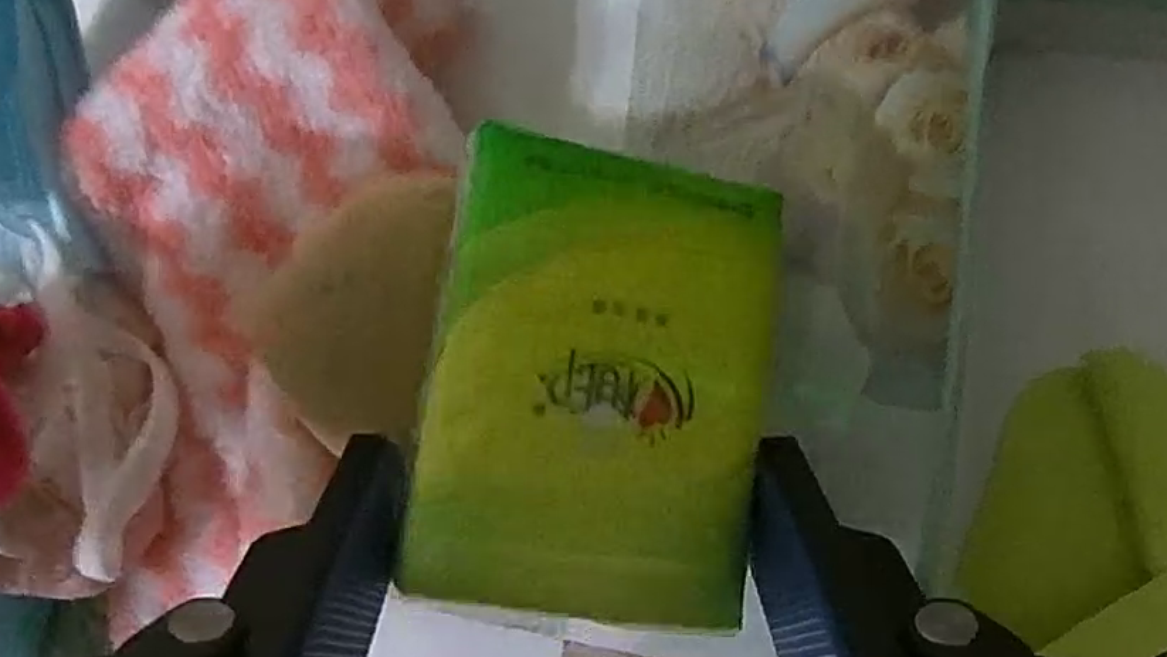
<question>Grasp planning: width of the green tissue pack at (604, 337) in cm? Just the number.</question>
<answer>4.3</answer>
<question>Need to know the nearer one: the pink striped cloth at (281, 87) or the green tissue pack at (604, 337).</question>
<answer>green tissue pack</answer>
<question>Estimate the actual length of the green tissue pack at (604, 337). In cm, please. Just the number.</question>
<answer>6.1</answer>
